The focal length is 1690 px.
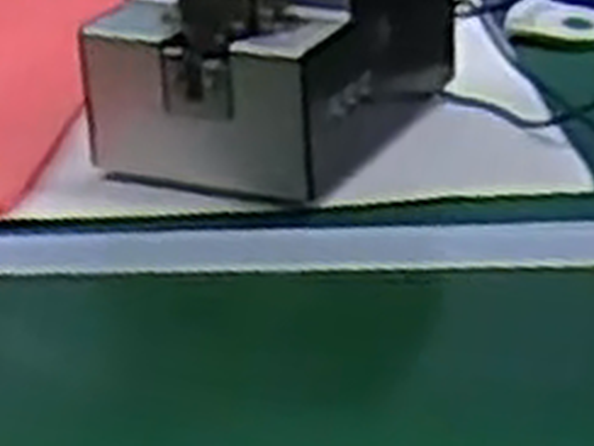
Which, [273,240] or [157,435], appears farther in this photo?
[157,435]

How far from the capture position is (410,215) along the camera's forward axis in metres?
0.806

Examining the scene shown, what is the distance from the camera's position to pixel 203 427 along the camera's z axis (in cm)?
125.2

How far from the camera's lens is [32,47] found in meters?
1.114

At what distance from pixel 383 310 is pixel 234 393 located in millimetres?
125

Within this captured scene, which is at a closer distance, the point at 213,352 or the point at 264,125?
the point at 264,125

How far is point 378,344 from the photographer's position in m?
1.244

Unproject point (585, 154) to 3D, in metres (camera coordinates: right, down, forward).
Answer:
(0.147, -0.035, 0.865)

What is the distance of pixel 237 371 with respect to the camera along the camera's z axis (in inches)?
49.08

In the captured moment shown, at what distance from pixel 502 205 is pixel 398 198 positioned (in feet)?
0.166

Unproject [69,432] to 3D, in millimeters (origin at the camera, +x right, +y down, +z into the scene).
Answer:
(-168, 154, 1246)

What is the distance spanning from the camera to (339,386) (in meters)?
1.247

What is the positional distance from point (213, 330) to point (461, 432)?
0.196m

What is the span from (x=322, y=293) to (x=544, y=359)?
166 mm

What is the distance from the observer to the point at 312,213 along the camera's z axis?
2.650 ft

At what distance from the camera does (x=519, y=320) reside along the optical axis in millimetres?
1228

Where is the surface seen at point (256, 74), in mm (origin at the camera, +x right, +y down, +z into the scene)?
(-19, -70, 800)

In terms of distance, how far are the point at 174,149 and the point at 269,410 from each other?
459 millimetres

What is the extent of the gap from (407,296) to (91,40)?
1.558 ft

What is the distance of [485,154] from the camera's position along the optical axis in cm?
86.2
